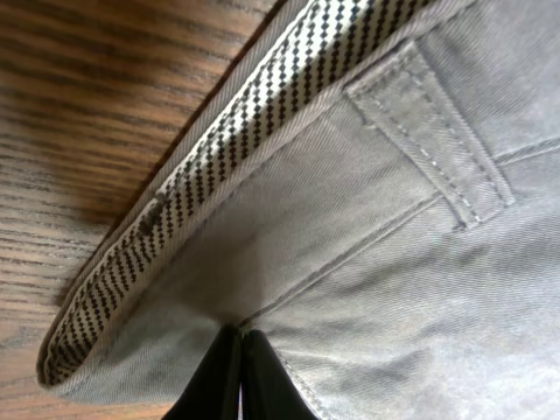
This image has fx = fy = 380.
Q1. Which way should I jog the tool to line it up with the grey cloth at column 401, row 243, left or right?
A1. Looks like right.

Q2. Camera frame question: should the TCP go up or down to point at the grey cloth?
A2. It's up.

